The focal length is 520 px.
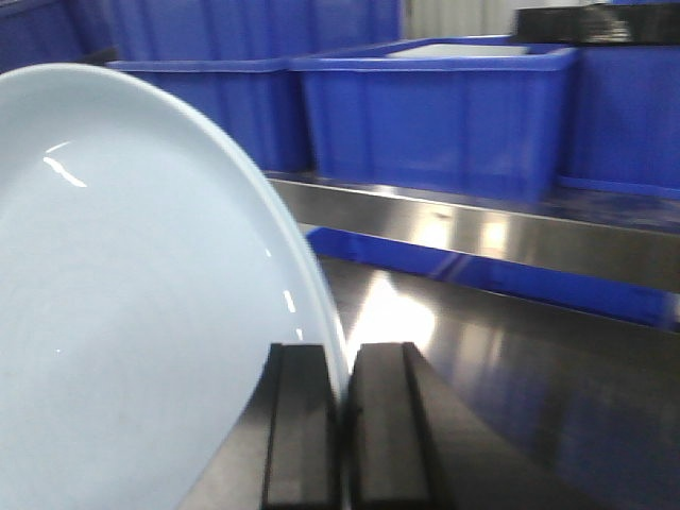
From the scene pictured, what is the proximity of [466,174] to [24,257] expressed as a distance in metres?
0.552

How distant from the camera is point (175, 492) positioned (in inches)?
6.38

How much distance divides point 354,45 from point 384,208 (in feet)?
1.217

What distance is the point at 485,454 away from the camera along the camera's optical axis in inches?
3.05

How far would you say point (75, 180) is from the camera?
0.186m

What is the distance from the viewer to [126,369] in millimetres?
185

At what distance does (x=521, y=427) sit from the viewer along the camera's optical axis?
1.549 ft

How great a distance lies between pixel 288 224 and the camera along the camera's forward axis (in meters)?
0.131

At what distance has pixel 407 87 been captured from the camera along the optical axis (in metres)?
0.660

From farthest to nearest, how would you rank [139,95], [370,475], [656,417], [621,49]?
[621,49], [656,417], [139,95], [370,475]

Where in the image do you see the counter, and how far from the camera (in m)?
(510,404), 0.498 m

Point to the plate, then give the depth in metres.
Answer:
(129, 320), 0.184 metres

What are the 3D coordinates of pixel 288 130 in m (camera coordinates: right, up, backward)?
(-0.078, 0.163, -0.793)

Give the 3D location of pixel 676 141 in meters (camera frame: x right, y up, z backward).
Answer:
(0.383, 0.110, -0.604)

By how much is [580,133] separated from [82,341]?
2.097 ft

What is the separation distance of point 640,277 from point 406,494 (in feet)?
1.749

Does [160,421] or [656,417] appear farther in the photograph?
[656,417]

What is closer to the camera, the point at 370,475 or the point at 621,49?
the point at 370,475

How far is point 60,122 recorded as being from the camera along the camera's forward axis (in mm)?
170
